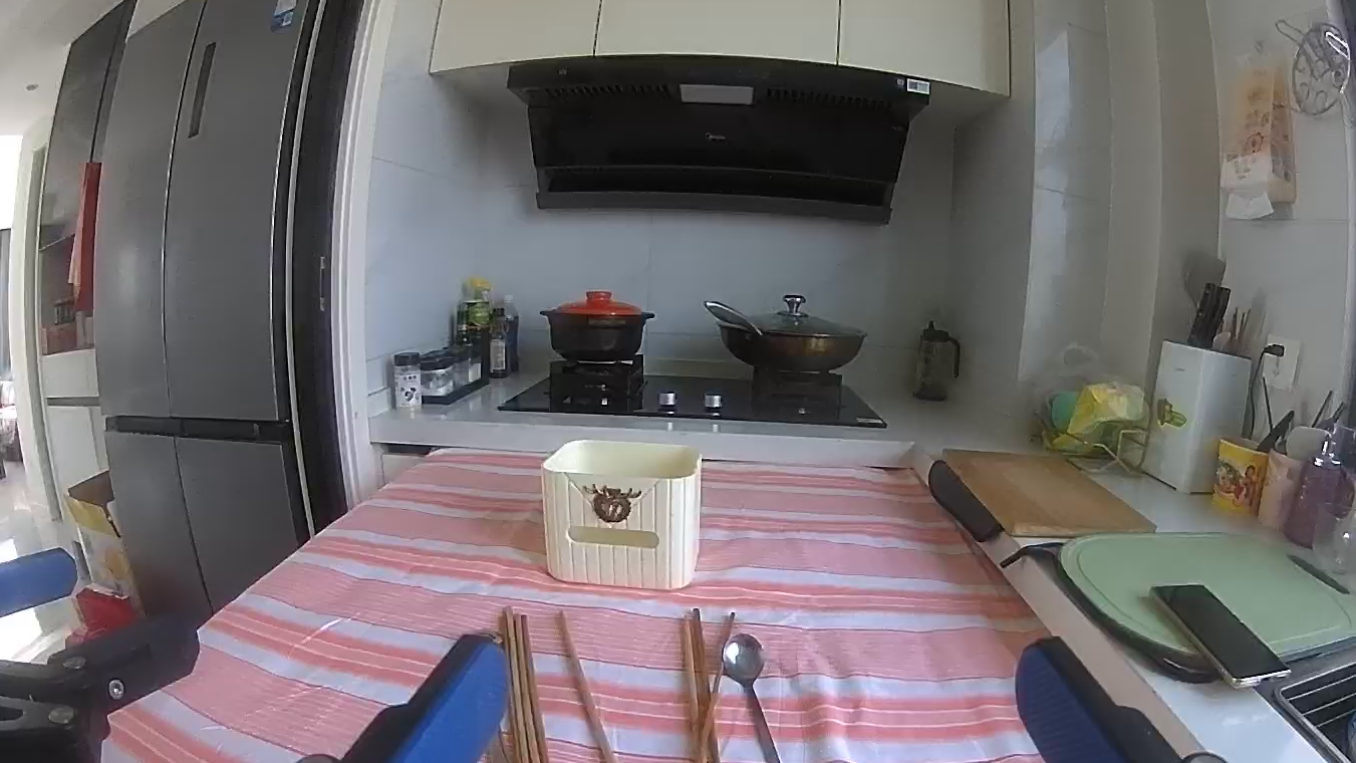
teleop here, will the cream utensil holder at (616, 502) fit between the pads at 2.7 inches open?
No.
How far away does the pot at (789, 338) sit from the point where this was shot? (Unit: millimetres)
1184
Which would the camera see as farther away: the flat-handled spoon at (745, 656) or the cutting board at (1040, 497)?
cutting board
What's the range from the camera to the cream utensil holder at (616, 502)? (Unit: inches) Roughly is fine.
24
